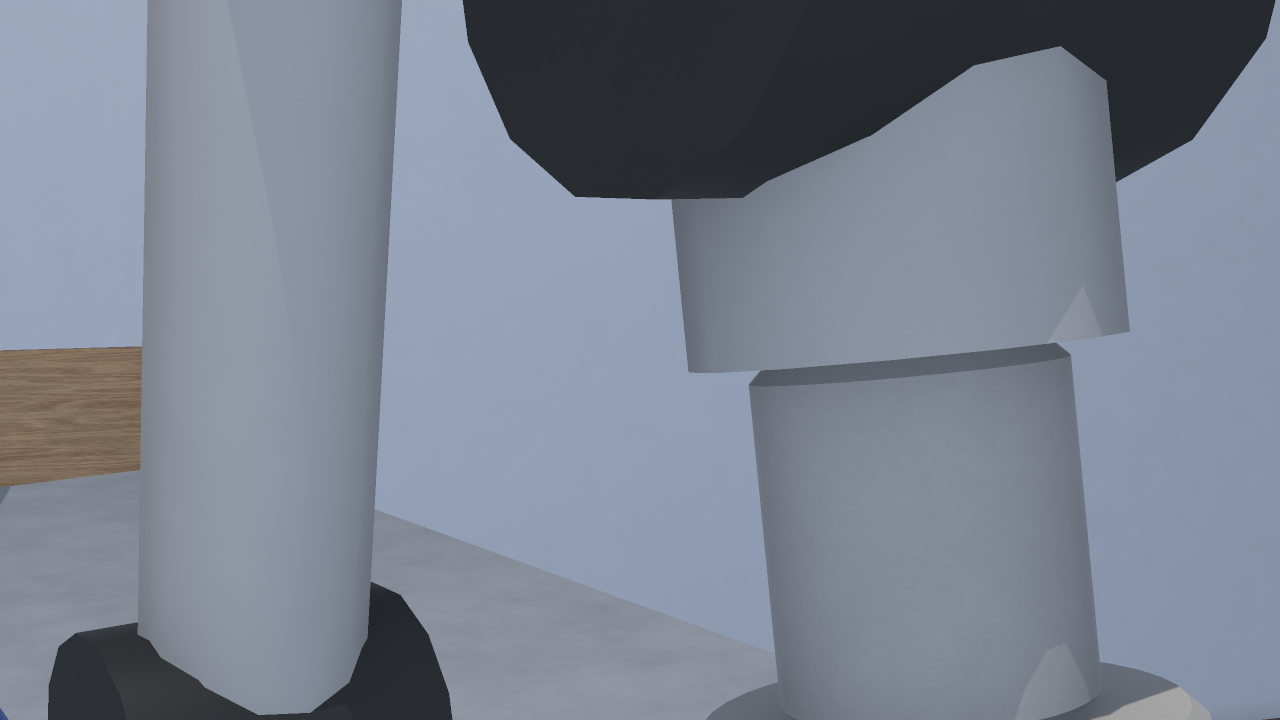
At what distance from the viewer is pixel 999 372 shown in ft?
0.766

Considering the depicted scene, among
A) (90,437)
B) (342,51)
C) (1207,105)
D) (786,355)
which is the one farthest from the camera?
(90,437)

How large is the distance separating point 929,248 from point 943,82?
2.3cm

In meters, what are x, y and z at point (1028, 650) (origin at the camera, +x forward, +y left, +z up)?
(0.234, -0.057, -0.043)

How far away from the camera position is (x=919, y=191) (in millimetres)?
222

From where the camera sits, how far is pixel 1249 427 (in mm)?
3040

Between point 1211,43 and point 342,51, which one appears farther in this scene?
point 342,51

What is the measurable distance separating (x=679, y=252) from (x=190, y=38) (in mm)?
218

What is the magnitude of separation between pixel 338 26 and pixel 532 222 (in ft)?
7.148

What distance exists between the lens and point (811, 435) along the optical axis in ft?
0.785

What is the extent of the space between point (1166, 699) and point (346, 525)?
0.903 ft

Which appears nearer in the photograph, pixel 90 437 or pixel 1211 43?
pixel 1211 43

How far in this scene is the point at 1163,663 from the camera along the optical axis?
3053 mm

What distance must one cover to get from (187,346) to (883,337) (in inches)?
10.59

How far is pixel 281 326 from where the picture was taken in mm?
438

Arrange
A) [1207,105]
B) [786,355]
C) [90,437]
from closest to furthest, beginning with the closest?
[786,355] → [1207,105] → [90,437]

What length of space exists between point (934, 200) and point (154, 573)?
0.314 metres

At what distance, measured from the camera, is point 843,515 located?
9.33 inches

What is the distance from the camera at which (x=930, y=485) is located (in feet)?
0.762

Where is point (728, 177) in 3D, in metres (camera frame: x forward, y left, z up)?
(0.223, -0.012, 0.025)

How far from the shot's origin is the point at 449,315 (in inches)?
101.47

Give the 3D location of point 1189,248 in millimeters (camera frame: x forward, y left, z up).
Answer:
(2952, -1012, 205)
